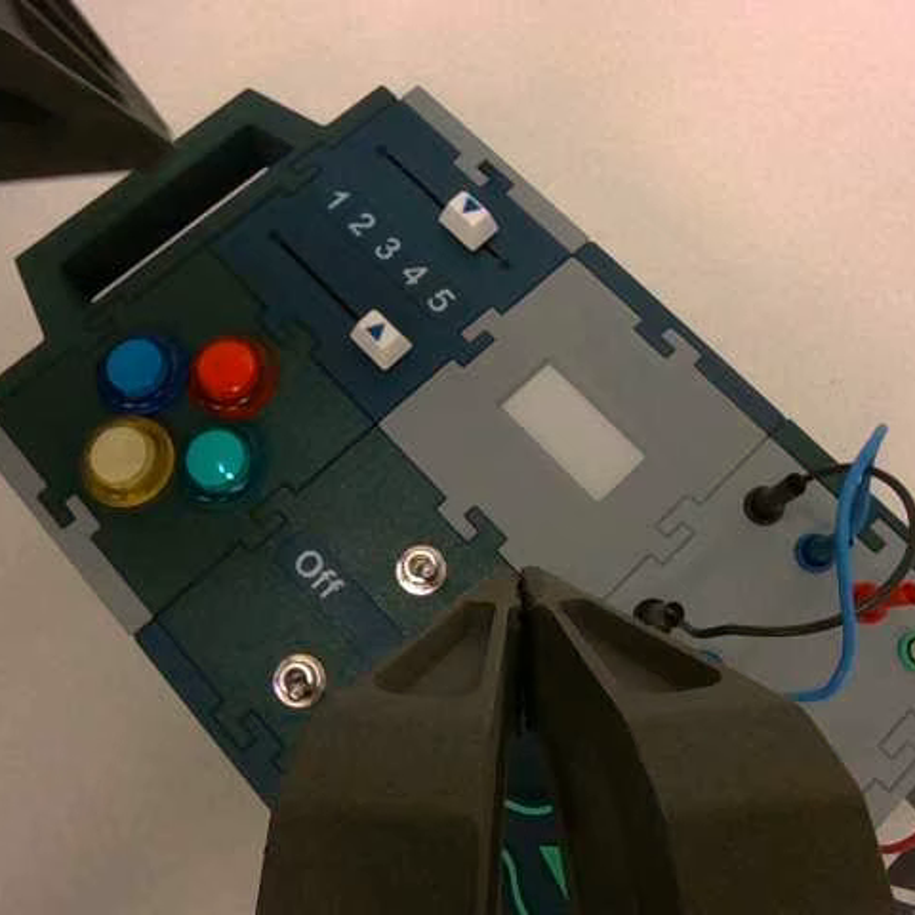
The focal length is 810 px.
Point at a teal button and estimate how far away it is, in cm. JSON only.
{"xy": [218, 452], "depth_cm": 27.4}
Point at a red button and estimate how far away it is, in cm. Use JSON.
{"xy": [233, 366], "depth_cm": 28.2}
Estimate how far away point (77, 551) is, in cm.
27.5
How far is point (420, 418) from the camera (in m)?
0.287
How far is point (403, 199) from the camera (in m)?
0.311
